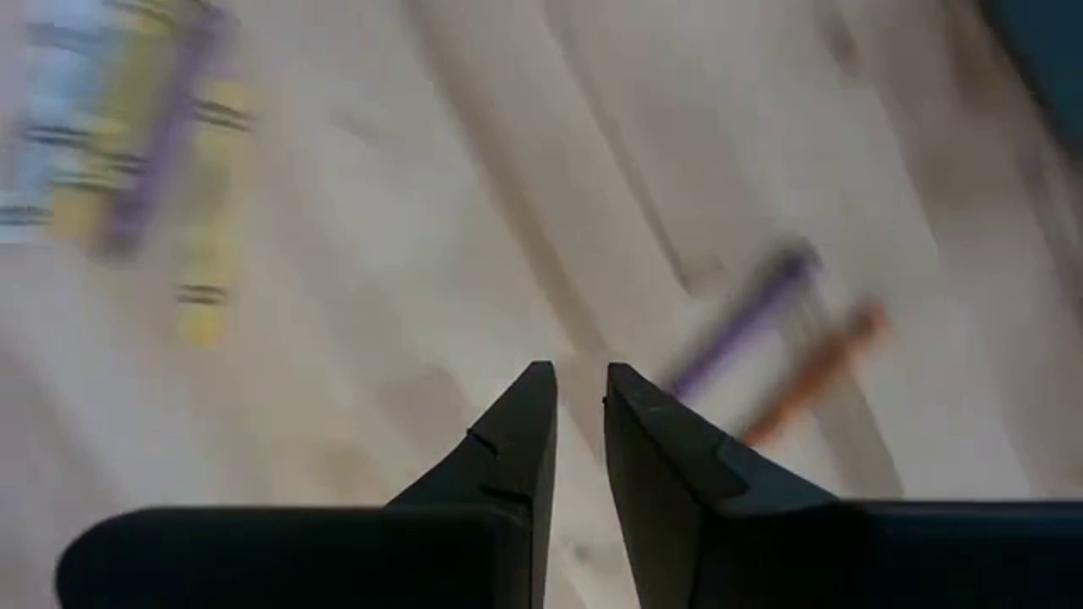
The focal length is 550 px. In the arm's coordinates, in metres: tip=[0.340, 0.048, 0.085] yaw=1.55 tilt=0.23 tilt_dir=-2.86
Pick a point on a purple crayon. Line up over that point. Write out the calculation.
Purple crayon: at (787, 278)
Where the gripper would land: (584, 319)
Error right in the image ~ 0.072 m
Error up in the image ~ 0.015 m
Image right, in the arm's axes = (cos(yaw), sin(yaw)) = (cos(1.55), sin(1.55)) = (0.021, 1.000)
Image up, in the arm's axes = (-sin(yaw), cos(yaw)) = (-1.000, 0.021)
Move = error right * image right + error up * image up = 0.072 * (0.021, 1.000) + 0.015 * (-1.000, 0.021) = (-0.013, 0.072) m
Target = tip + move = (0.340, 0.048) + (-0.013, 0.072) = (0.327, 0.120) m
Distance to move = sqrt((-0.013)**2 + 0.072**2) = 0.073 m
Already lined up (within 0.02 m)? 0.073 >= 0.02, so no
